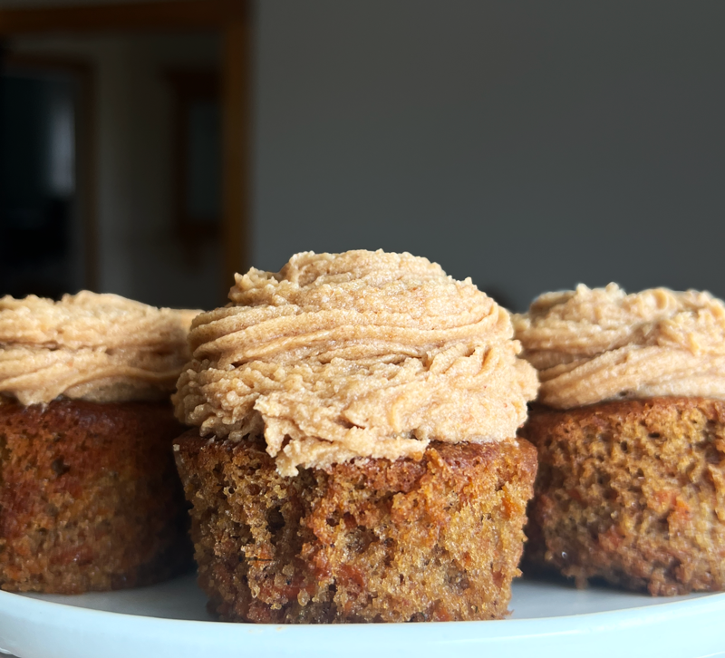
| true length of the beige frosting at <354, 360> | 6 cm |
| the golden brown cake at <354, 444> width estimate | 7 cm |
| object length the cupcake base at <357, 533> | 6 cm |
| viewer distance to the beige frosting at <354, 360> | 23 cm |
